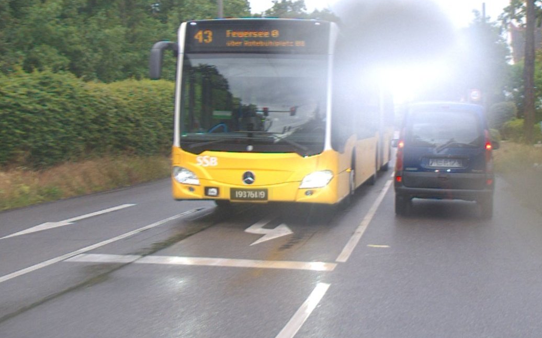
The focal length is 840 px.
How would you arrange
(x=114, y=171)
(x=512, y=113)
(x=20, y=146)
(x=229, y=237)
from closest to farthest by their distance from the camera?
(x=229, y=237)
(x=20, y=146)
(x=114, y=171)
(x=512, y=113)

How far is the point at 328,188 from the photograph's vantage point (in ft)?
40.5

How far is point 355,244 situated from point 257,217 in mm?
2783

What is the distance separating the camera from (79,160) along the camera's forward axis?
19.9 meters

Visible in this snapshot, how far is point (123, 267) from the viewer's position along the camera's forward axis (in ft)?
28.0

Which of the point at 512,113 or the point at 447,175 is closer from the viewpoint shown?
the point at 447,175

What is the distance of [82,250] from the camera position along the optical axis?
954 cm

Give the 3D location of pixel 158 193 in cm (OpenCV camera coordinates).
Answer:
(-227, 47, 1721)

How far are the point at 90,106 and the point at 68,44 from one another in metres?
13.8

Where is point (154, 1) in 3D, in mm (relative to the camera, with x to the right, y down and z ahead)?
(-10030, -13745, 72312)

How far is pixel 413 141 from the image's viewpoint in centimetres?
1312

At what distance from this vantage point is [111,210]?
1420 centimetres

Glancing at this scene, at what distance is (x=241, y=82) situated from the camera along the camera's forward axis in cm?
1434

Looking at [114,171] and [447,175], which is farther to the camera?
[114,171]

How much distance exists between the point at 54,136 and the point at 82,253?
859cm

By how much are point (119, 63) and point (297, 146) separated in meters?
24.3

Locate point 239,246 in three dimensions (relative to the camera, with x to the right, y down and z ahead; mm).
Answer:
(-362, 867, 10080)

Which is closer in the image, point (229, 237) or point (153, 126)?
point (229, 237)

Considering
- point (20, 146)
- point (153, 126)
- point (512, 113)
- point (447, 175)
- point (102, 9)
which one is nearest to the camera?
point (447, 175)

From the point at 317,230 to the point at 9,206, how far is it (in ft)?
19.1

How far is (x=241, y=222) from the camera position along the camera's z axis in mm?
12277

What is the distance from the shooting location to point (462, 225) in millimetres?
12111

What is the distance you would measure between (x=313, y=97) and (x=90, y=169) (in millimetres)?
7560
